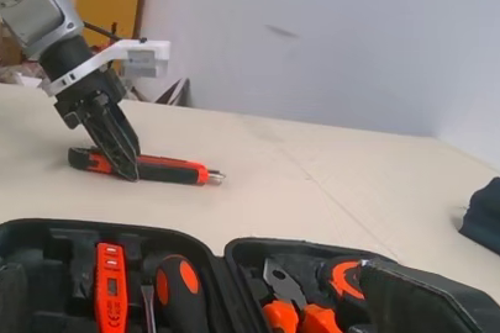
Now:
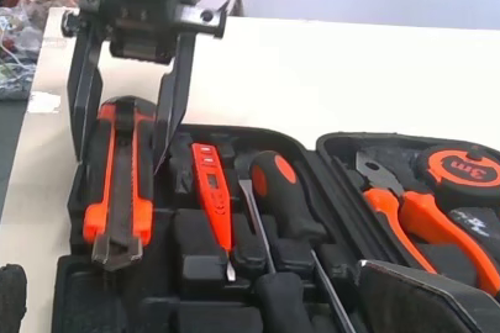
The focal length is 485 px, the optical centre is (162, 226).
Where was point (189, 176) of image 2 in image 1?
[88, 280]
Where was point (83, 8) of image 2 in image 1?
moved
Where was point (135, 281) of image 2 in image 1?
out of view
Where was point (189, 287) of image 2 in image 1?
out of view
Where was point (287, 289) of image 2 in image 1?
out of view
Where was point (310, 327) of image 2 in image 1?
out of view
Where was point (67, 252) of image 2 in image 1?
out of view
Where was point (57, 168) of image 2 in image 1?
out of view
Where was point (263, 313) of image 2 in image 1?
out of view
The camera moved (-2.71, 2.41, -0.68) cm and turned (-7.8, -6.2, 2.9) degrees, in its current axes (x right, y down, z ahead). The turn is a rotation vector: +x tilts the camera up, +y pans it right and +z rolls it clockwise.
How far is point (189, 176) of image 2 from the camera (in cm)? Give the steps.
Same point in image 1: (88, 280)
Lens distortion: small
Without the rotation = (88, 280) rotated by (7.8, 6.2, -2.9) degrees = (142, 216)
Shift in x = 142 − 189 = -47 px
Pixels from centre = 142 − 162 = -20 px
Depth = (focal length × move right − pixels from centre × move ahead) / shift = (485 × (-2.71) − (-20) × (-0.68)) / (-47) = (-1314.35 − 13.6) / (-47) = -1327.95 / (-47) = 28.3 cm
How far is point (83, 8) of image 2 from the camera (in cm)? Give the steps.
Same point in image 1: it moved, so can't triangulate
Depth by eye ≈ 23.8 cm
